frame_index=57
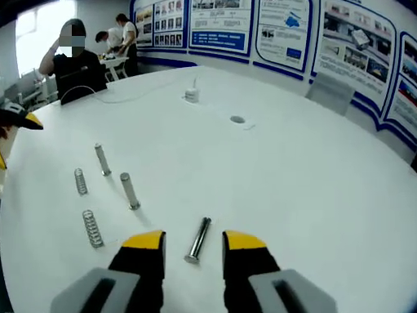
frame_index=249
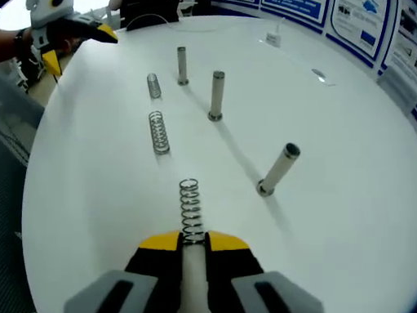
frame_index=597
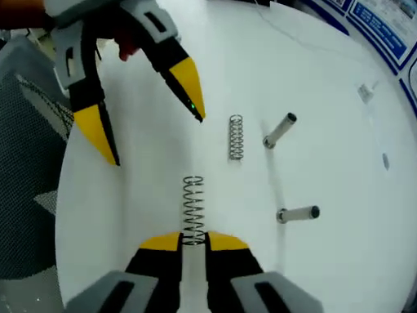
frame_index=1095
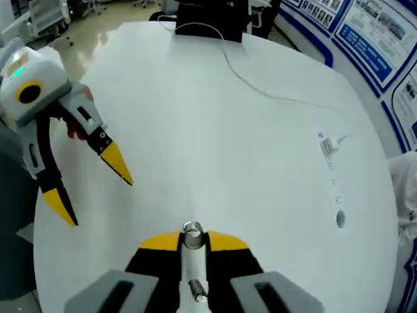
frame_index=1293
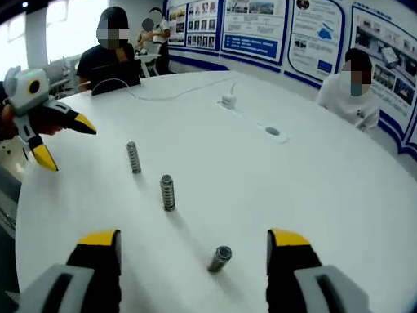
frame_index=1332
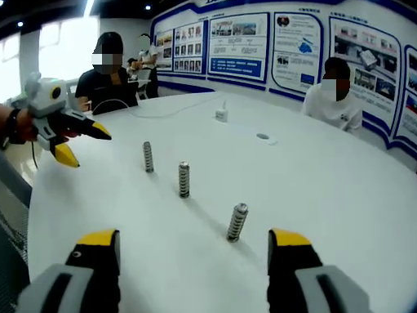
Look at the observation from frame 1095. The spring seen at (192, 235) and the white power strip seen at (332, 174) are 0.375 m apart.
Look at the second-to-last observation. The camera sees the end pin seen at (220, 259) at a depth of 0.129 m.
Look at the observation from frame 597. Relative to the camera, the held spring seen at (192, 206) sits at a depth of 0.165 m.
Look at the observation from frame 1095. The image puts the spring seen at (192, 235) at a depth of 0.115 m.
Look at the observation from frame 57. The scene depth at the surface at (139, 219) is 0.199 m.
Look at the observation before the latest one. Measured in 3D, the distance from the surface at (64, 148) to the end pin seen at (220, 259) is 0.388 m.
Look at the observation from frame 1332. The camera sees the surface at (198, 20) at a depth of 2.512 m.
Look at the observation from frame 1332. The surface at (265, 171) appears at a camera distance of 0.342 m.
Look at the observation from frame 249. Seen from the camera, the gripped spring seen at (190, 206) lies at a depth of 0.137 m.
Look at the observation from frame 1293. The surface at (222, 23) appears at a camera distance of 2.258 m.
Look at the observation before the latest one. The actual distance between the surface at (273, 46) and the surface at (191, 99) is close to 2.009 m.
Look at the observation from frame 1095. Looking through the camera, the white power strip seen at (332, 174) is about 0.330 m away.
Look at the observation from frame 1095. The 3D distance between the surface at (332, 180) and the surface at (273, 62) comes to 0.404 m.
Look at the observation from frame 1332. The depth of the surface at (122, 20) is 3.078 m.
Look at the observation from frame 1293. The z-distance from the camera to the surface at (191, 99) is 0.559 m.
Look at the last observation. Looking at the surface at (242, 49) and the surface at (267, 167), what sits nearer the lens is the surface at (267, 167).
